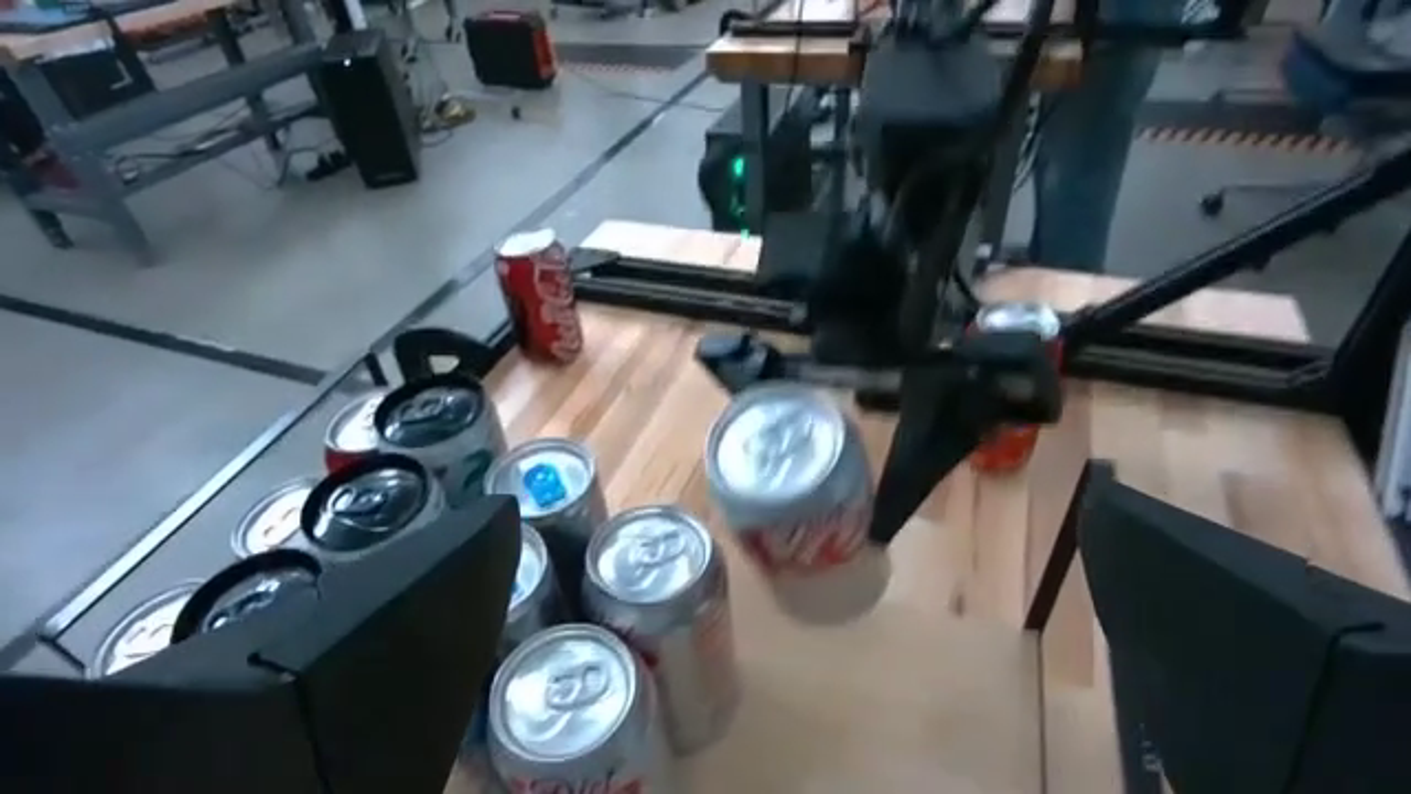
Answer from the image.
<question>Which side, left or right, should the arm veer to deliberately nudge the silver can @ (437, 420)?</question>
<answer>left</answer>
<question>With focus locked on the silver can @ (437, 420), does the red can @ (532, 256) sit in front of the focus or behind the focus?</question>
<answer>behind the focus</answer>
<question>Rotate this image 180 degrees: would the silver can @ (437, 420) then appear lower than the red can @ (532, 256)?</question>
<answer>no</answer>
